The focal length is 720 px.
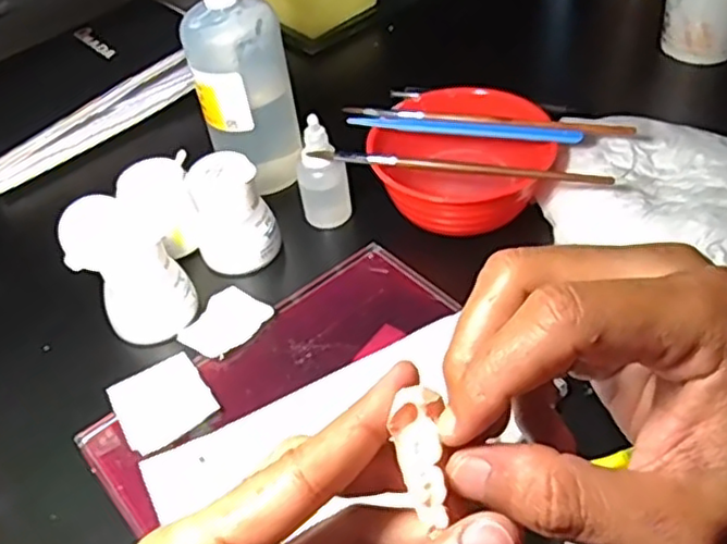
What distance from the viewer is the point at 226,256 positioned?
0.44 metres

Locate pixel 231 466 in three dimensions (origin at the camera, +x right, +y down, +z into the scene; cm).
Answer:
(-6.2, 9.1, 33.7)

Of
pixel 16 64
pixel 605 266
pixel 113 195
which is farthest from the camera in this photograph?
pixel 16 64

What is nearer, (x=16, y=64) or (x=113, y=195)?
(x=113, y=195)

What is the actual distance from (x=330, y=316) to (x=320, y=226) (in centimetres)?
8.4

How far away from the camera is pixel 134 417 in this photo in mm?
359

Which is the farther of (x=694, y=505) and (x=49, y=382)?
(x=49, y=382)

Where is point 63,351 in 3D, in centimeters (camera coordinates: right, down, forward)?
(-17.2, 4.6, 41.5)

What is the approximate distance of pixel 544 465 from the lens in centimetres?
19.0

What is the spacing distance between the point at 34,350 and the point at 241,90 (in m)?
0.19

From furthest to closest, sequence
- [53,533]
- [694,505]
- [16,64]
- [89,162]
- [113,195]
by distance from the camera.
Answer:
[16,64] > [89,162] > [113,195] > [53,533] > [694,505]

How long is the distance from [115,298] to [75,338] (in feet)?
0.14

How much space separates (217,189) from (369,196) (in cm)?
10.3

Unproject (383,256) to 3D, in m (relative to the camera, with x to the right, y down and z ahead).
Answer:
(0.012, -0.009, 0.431)

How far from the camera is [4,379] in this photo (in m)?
0.41

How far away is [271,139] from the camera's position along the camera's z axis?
55.1 centimetres

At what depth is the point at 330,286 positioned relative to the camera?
0.42 metres

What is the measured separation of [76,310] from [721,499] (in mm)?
365

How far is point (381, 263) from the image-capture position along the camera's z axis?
426mm

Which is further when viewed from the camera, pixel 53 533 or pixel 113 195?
pixel 113 195

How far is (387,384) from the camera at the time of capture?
0.693 ft

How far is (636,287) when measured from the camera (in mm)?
185

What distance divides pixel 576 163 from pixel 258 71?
198 mm
